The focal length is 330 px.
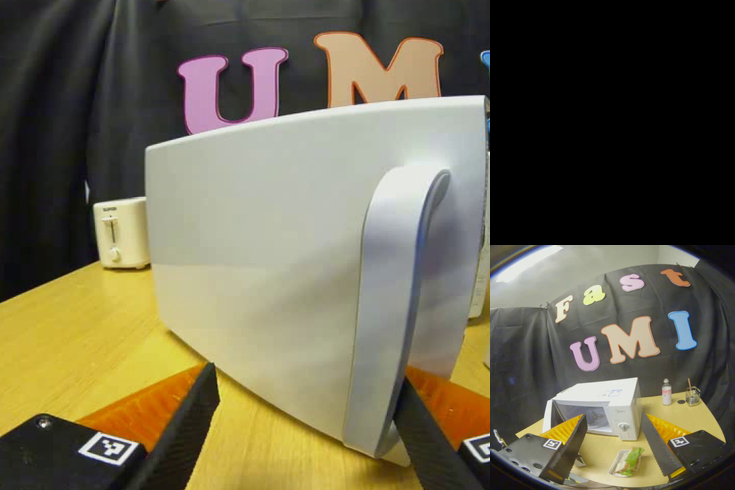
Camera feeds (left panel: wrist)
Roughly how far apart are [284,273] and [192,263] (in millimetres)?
109

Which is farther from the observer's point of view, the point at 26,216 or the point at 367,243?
the point at 26,216

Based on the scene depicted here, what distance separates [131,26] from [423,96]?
0.93 meters

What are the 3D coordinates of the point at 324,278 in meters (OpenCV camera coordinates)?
(0.037, 0.018, 0.151)

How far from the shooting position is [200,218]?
0.24 metres

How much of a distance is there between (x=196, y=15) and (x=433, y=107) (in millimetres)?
987

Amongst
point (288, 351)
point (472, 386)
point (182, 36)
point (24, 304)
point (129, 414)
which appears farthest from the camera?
point (182, 36)

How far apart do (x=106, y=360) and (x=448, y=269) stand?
13.39 inches

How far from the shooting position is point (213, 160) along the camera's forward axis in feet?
0.70

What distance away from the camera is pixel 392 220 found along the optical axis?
0.329ft

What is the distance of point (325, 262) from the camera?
149 mm

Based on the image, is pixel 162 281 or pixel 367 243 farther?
pixel 162 281

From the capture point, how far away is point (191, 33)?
29.80 inches

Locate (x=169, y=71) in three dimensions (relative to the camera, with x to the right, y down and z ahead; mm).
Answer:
(-240, -554, 802)

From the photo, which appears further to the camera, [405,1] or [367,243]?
[405,1]

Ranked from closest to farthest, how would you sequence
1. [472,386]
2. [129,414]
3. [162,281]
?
1. [129,414]
2. [472,386]
3. [162,281]

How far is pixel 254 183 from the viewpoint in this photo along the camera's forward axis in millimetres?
183

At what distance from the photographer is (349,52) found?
648 millimetres

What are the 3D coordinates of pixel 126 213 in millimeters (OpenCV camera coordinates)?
(-259, -72, 670)

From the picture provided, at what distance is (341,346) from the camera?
14.8 cm

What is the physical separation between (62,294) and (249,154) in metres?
0.51

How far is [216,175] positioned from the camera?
0.21 m

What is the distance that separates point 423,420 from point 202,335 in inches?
8.28
